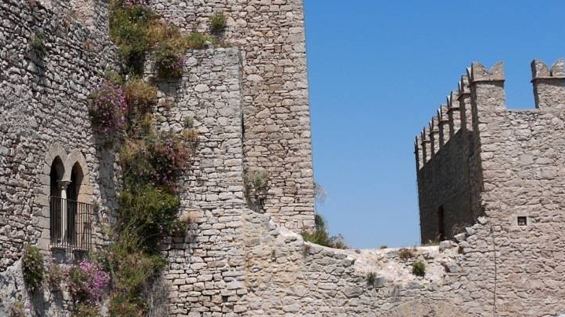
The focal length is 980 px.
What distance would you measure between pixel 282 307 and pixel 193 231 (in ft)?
6.46

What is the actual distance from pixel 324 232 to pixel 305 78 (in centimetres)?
306

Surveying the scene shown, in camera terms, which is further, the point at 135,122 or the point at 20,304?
the point at 135,122

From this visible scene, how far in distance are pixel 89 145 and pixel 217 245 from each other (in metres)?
2.83

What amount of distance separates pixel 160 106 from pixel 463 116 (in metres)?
6.38

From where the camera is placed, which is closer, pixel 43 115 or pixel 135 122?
pixel 43 115

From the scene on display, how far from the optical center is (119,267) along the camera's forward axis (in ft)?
52.8

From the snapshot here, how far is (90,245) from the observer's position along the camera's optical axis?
50.8 feet

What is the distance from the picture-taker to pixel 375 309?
16.9 meters

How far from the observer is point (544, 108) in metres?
18.7

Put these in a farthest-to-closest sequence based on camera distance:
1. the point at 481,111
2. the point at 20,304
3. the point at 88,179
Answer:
the point at 481,111
the point at 88,179
the point at 20,304

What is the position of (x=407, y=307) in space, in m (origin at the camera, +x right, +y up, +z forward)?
(2.12, -2.53, 17.02)

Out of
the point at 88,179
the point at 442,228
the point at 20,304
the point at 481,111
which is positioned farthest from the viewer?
the point at 442,228

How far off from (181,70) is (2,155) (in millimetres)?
4924

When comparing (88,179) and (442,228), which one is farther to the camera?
(442,228)

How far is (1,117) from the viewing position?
13.3 meters

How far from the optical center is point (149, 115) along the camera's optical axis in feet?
56.8

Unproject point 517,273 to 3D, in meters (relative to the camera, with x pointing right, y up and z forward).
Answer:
(4.23, -2.07, 18.05)

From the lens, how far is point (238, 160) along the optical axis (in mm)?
17157

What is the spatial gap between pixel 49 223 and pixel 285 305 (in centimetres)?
447

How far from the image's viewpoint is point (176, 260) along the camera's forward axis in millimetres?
16867

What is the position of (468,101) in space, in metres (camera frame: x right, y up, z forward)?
(3.64, 1.12, 19.42)

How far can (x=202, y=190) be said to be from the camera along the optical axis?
1706 cm
